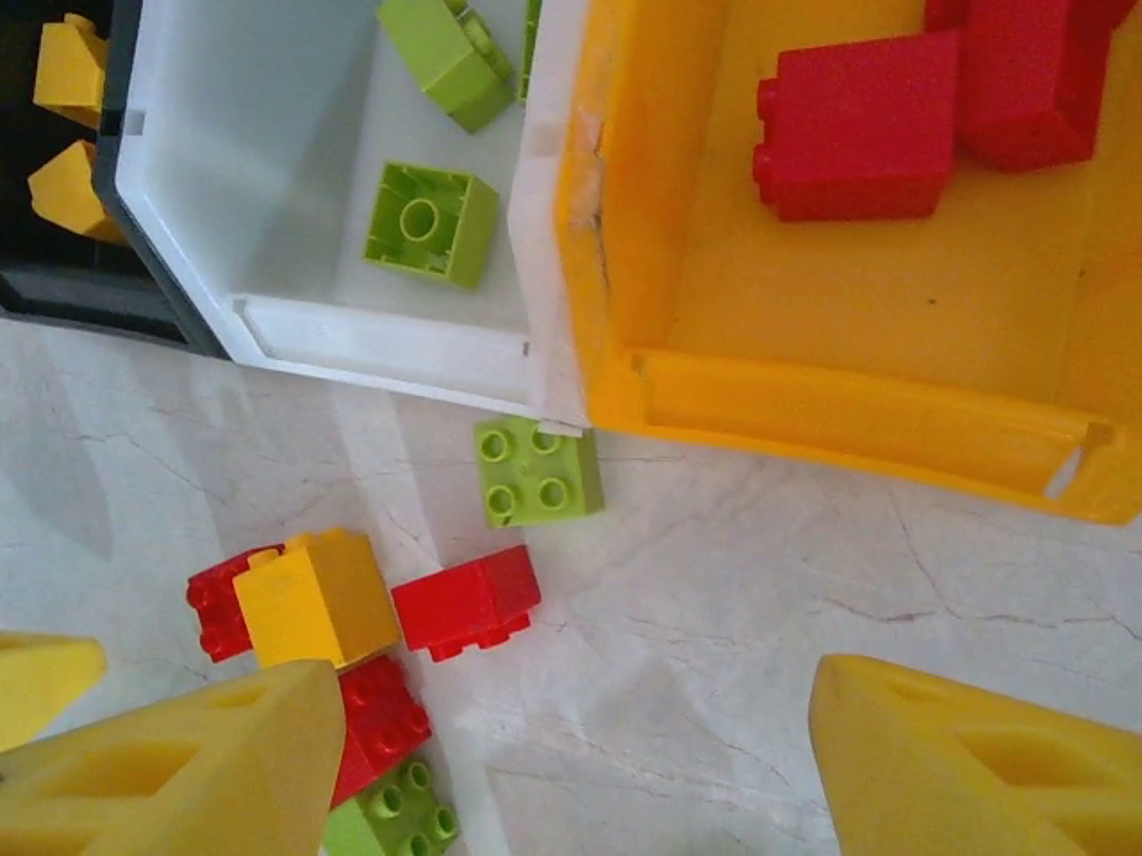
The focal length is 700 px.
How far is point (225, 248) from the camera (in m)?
0.200
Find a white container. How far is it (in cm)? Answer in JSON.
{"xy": [272, 107], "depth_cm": 20.7}
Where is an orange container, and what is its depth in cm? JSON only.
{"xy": [957, 348], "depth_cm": 18.0}
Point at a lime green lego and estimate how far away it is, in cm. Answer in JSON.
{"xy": [537, 473], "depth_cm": 20.2}
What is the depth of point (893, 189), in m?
0.164
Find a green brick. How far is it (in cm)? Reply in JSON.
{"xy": [434, 214], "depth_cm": 21.6}
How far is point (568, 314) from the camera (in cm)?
15.4
